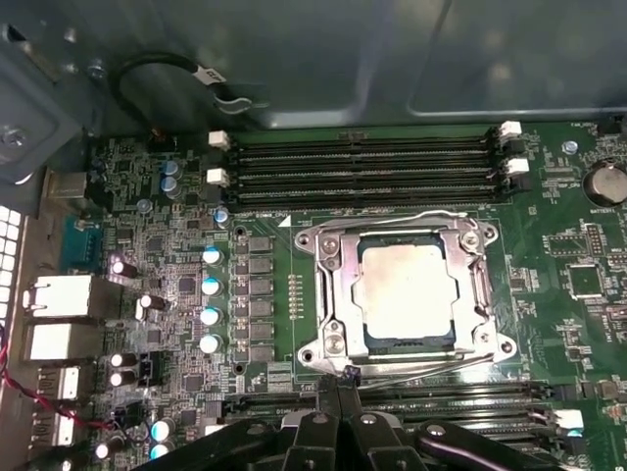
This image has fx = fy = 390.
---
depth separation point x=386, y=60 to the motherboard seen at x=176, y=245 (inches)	1.1
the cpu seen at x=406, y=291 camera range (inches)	7.2
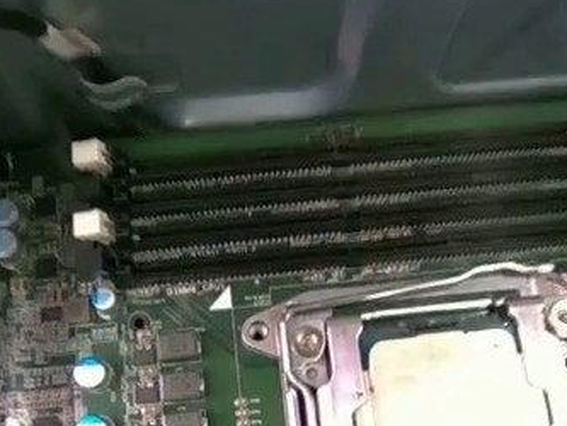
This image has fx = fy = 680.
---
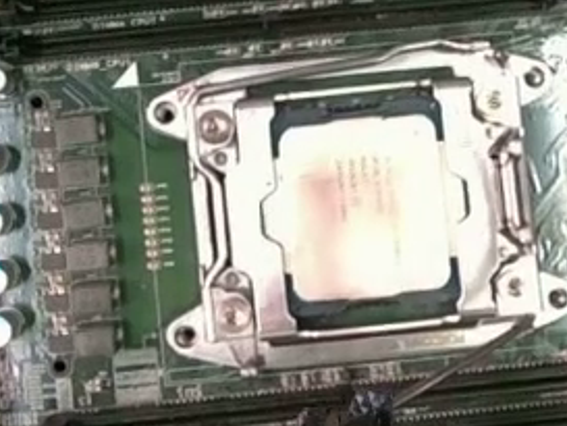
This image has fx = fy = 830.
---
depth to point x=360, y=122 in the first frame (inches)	8.4
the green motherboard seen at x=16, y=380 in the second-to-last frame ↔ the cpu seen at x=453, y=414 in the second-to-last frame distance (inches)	4.6
